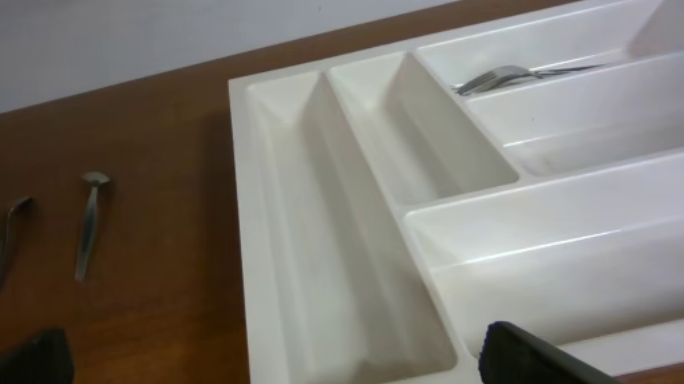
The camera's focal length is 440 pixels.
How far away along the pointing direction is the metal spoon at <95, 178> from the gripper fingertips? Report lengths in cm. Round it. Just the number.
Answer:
32
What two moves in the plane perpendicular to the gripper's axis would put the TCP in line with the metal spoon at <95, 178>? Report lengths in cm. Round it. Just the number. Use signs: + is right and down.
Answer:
-18, 10
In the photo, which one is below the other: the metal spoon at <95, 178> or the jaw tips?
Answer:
the jaw tips
